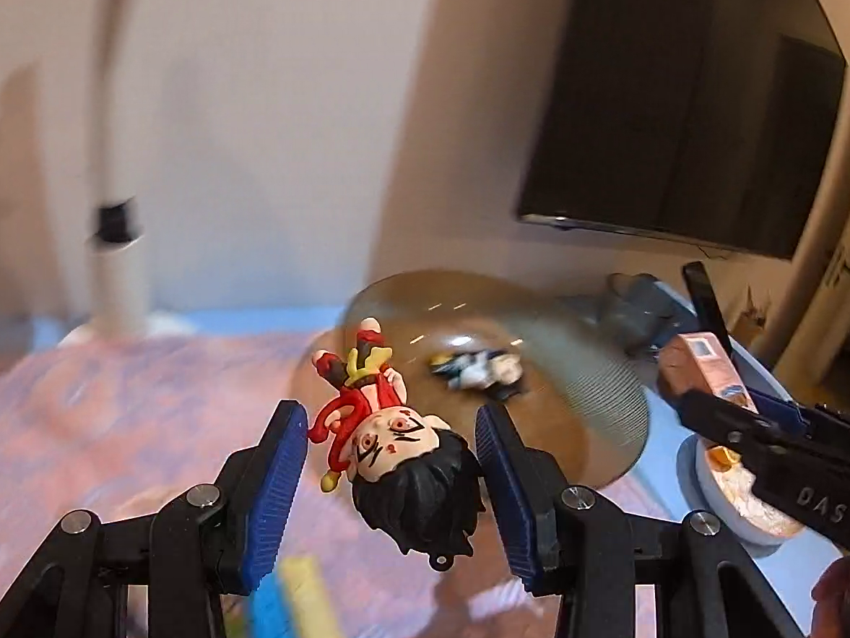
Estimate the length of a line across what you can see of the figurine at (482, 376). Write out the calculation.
Physical span ~ 7.2 cm
Endpoints: (444, 378), (522, 374)
Span in pixels = sqrt((522 - 444)**2 + (378 - 374)**2) = 78 px
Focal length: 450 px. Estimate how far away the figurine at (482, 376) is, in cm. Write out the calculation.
Distance = focal length * physical span / span in pixels = 450 * 7.2 / 78 = 41.5 cm
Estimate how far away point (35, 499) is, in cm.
20.6
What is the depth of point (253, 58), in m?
0.323
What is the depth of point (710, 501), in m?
0.305
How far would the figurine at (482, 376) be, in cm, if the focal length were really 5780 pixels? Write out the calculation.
Distance = focal length * physical span / span in pixels = 5780 * 7.2 / 78 = 533.5 cm
